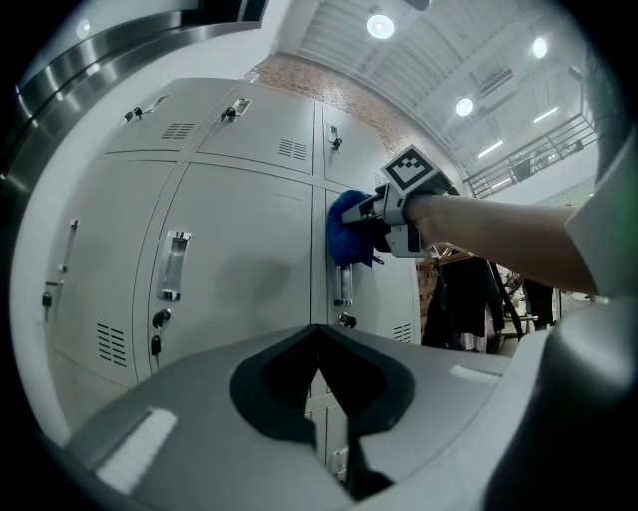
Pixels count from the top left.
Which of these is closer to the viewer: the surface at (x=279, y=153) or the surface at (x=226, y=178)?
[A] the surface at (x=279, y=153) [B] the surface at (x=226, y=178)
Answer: B
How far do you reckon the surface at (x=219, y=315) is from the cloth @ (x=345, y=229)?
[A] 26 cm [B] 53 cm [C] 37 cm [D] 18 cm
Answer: A
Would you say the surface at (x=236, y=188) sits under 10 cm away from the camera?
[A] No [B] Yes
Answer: A
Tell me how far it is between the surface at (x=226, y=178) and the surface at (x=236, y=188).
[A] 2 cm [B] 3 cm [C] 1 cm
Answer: B
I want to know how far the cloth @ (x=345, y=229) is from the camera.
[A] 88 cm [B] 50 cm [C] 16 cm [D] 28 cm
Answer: D
